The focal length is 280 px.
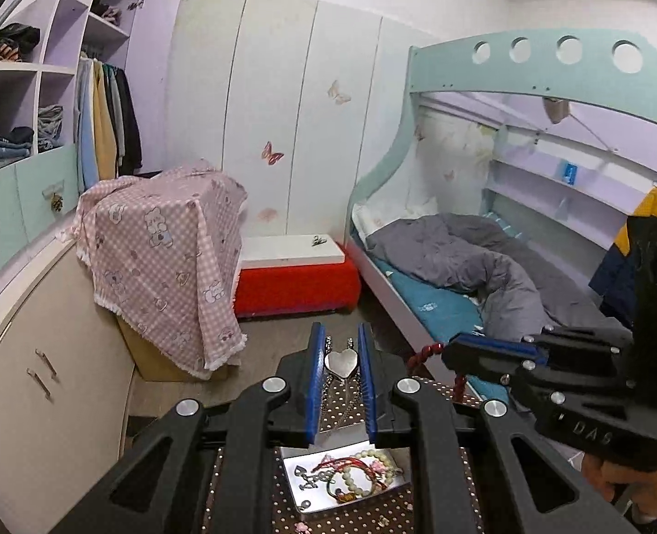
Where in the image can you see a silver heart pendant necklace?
[341, 362]

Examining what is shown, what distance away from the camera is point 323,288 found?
1.556 m

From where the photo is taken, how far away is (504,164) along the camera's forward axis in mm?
1768

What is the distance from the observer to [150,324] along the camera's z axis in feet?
2.947

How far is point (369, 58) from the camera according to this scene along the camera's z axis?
4.301 ft

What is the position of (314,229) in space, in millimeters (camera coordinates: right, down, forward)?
(-88, -232, 1764)

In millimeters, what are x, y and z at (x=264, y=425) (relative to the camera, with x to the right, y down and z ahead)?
(-17, 42, 65)

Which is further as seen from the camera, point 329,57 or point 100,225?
point 329,57

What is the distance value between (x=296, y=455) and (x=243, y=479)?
0.320 metres

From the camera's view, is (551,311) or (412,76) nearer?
(551,311)

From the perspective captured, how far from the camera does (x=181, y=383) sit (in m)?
1.108

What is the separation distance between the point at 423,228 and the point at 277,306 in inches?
36.50

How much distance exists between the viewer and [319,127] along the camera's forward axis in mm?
1465

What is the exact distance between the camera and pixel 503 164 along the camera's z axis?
177.7 cm

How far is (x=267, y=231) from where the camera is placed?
66.05 inches

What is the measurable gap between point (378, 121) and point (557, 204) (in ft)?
4.193

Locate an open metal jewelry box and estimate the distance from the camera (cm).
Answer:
(290, 467), 28.7 cm

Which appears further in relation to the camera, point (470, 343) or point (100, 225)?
point (100, 225)

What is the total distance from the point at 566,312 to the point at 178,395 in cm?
174.2
